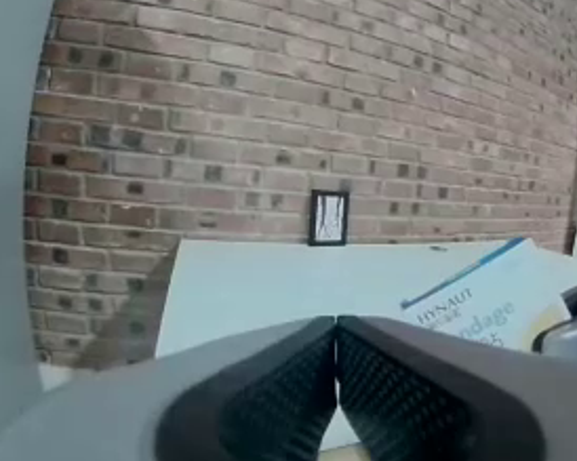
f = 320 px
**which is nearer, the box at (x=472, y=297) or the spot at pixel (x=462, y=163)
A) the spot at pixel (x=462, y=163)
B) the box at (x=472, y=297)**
B) the box at (x=472, y=297)

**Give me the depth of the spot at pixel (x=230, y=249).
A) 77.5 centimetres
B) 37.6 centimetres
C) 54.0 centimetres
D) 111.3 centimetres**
A) 77.5 centimetres

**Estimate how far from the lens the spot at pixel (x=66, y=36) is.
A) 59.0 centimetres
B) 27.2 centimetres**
A) 59.0 centimetres

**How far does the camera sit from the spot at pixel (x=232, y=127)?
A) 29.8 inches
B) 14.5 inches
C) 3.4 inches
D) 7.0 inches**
A) 29.8 inches

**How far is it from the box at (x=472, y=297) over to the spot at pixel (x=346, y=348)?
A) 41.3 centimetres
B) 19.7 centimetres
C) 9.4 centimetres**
C) 9.4 centimetres

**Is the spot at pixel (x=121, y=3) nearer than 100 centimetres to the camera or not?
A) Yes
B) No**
A) Yes

